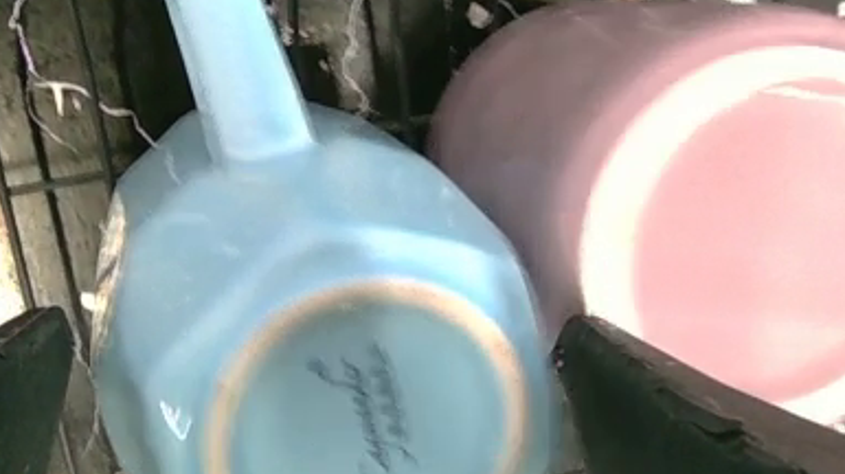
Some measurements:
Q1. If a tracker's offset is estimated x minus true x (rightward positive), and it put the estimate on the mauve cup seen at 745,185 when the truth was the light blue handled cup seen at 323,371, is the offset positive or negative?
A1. Positive.

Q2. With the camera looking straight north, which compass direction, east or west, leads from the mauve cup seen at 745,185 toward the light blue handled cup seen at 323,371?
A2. West.

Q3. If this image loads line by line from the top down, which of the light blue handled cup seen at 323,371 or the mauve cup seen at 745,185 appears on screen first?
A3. The mauve cup.

